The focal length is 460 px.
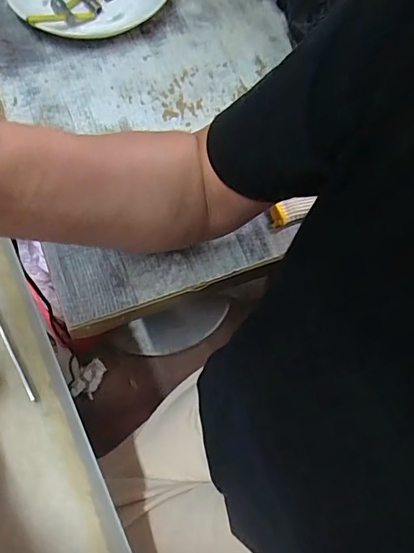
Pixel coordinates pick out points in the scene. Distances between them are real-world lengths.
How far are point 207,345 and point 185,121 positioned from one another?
0.772 metres

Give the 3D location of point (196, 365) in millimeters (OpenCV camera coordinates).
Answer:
(-42, 239, 1188)

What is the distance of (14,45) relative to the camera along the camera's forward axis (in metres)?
0.520

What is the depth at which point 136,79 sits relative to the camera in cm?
52.9

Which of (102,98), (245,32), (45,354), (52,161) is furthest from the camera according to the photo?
(245,32)

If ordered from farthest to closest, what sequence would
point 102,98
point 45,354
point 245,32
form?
point 245,32, point 102,98, point 45,354

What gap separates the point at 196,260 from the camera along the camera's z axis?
1.504 ft

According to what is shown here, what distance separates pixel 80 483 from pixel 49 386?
0.089m

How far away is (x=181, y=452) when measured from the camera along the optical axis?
1.782 feet

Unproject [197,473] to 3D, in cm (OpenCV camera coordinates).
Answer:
(-1.7, 23.4, 53.1)

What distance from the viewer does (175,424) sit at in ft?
1.835

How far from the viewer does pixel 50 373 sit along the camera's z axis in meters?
0.400

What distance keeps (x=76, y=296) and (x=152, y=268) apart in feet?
0.258

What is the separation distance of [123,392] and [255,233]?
2.571ft

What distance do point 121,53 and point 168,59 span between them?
0.055 metres

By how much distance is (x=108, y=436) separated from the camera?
1.083 meters

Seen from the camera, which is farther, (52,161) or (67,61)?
(67,61)

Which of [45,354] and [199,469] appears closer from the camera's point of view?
[45,354]

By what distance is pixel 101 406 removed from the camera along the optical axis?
3.613 feet

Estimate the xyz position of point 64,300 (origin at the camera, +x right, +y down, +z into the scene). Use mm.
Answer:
(-140, 24, 419)

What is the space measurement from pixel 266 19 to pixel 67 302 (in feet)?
1.383

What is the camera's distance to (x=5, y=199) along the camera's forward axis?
22.7cm

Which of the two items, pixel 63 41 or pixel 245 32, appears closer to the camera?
pixel 63 41
